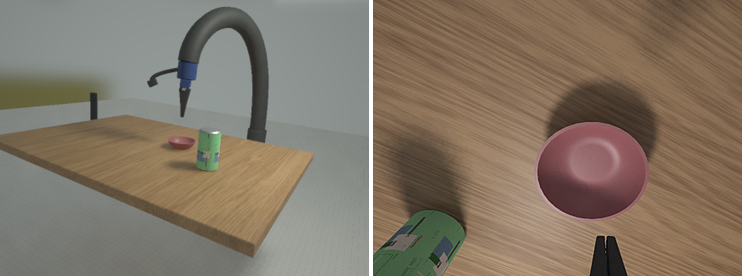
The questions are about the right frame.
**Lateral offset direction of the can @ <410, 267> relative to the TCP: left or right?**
left

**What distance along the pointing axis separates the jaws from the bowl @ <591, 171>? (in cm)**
11.0 cm

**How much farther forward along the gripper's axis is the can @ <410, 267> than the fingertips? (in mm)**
35 mm

